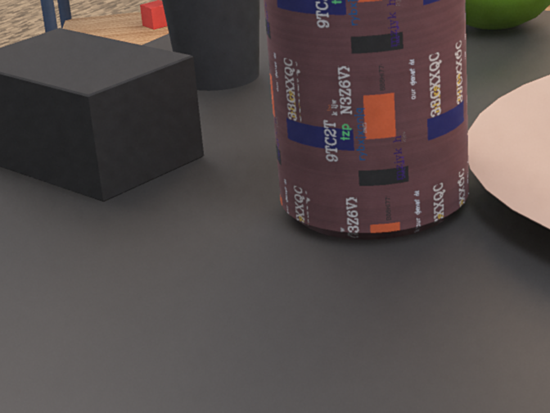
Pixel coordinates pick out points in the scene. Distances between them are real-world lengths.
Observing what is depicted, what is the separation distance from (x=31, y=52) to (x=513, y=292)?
288mm

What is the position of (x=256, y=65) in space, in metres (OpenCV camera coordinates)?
(-0.011, -0.081, 0.749)

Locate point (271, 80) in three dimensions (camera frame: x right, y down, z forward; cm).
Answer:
(-0.2, -5.3, 54.6)

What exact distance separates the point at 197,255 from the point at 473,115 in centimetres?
19.6

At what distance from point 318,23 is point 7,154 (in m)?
0.211

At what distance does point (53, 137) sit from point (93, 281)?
0.359ft

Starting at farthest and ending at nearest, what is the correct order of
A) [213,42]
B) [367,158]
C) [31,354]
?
[213,42], [367,158], [31,354]

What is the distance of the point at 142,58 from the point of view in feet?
2.053

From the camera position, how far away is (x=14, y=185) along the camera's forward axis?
2.070 ft

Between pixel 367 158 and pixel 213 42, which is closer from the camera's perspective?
pixel 367 158

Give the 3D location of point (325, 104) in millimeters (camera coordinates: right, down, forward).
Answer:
(20, -41, 518)

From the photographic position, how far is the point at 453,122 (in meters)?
0.533

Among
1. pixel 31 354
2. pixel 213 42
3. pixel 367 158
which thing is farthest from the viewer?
pixel 213 42

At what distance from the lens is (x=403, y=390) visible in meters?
0.435

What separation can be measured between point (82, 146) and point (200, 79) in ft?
0.504

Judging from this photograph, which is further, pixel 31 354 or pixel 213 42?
pixel 213 42

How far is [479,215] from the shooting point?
55.8cm

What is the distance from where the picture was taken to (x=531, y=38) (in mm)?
781

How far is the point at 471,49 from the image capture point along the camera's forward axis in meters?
0.770

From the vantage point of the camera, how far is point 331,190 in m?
0.533

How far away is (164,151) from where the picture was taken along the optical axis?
0.624 metres
